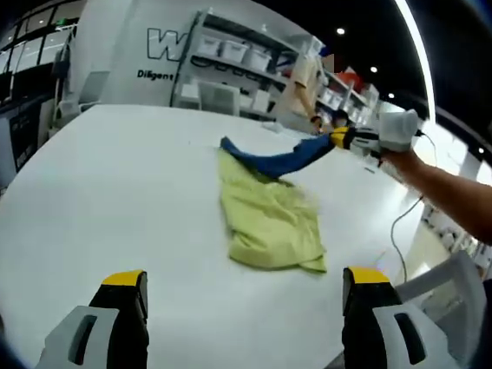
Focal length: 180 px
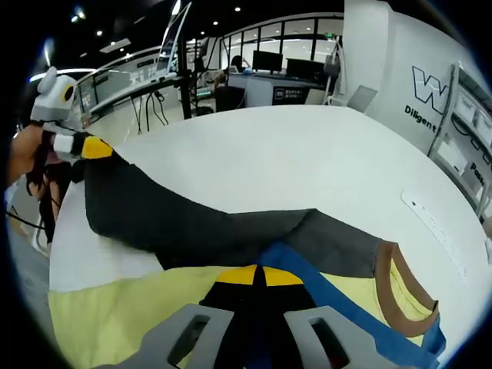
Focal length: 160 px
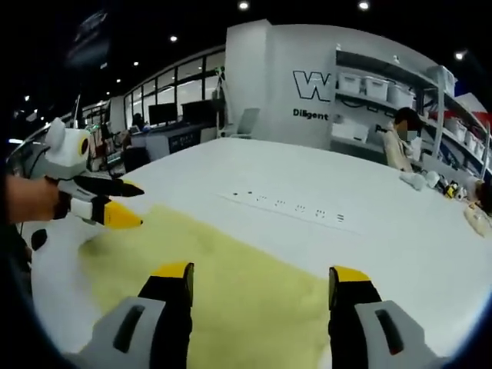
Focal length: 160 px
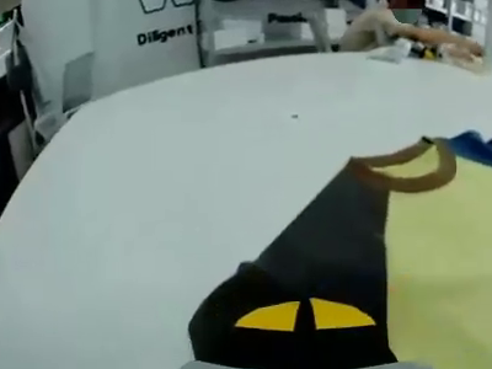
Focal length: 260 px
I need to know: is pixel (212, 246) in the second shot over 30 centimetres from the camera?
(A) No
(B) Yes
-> A
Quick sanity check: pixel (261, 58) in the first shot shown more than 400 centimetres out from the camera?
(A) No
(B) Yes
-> A
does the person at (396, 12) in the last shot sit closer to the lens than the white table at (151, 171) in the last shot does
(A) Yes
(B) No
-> B
